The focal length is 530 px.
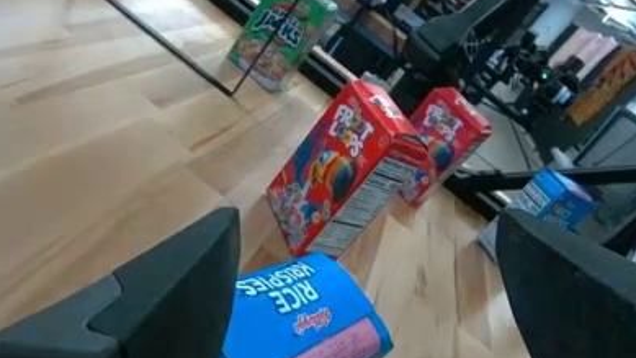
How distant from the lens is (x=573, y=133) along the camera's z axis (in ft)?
12.862

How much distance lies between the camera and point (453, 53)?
0.678m

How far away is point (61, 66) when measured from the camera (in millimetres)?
404

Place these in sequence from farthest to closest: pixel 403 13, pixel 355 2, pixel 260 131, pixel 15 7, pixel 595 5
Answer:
pixel 595 5
pixel 403 13
pixel 355 2
pixel 260 131
pixel 15 7

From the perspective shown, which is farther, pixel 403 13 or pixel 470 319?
pixel 403 13

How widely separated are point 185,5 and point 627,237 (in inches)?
26.40

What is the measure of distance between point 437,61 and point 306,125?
0.653 ft

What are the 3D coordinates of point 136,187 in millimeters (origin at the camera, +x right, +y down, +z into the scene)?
(-120, 5, 354)

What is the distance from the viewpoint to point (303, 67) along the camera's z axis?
0.752 metres

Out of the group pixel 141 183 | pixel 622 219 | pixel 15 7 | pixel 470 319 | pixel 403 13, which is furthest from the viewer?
pixel 403 13

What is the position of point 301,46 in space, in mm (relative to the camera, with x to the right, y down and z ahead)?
(-19, -151, 593)

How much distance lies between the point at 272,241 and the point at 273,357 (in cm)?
26.7

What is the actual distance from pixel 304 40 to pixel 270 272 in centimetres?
46.7

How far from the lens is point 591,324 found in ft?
0.250

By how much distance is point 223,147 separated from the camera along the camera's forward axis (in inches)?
18.10

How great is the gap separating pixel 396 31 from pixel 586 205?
3.974ft

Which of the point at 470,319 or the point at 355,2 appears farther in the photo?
the point at 355,2

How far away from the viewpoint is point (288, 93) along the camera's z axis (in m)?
0.657

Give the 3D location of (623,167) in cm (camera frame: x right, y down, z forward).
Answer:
(40.8, -1.6, 69.7)

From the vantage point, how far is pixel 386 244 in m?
0.512

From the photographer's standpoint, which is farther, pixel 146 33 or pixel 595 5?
pixel 595 5

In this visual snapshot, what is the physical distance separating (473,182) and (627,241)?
22.2 cm

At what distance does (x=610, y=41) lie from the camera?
153.55 inches
